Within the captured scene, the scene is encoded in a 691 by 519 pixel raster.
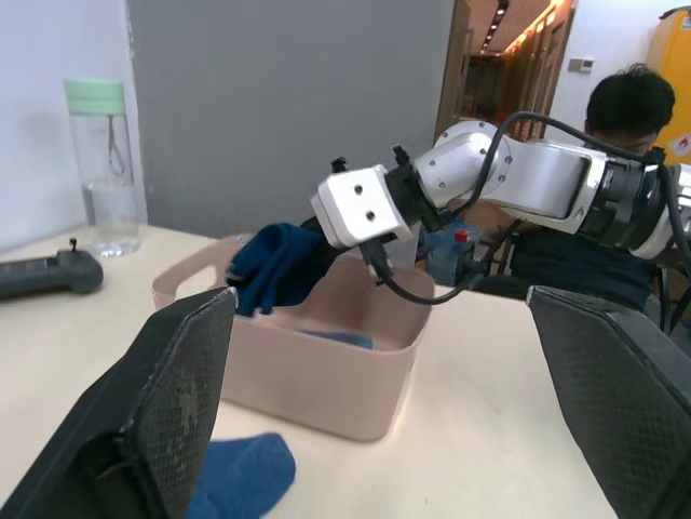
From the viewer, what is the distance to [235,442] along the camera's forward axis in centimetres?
32.7

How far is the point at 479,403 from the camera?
0.398 m

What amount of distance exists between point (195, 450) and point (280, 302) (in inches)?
11.53

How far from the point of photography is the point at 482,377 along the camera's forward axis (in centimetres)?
43.4

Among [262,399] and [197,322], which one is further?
[262,399]

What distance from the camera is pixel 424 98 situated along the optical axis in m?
0.684

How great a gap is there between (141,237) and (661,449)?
31.02 inches

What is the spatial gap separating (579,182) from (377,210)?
0.479ft

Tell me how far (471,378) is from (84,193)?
0.590 metres

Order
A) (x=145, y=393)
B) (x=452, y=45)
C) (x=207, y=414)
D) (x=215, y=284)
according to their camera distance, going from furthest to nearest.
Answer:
1. (x=452, y=45)
2. (x=215, y=284)
3. (x=207, y=414)
4. (x=145, y=393)

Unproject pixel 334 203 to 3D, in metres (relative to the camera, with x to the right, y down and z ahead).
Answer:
(-0.007, -0.037, 0.292)

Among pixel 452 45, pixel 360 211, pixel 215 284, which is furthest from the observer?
pixel 452 45

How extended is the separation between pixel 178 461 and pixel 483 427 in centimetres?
35.6

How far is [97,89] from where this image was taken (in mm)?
584

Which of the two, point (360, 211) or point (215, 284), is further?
point (215, 284)

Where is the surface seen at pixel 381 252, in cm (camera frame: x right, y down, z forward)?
(2.7, -0.4, 31.1)

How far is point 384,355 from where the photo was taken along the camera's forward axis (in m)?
0.301

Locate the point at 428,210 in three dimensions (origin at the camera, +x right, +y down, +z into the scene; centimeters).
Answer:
(6.3, -3.6, 32.3)

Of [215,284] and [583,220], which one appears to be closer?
[583,220]

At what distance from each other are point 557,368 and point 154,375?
0.252ft

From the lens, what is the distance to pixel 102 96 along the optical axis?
1.937 feet

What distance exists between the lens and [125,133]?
2.117 feet

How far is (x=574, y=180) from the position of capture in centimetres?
30.5
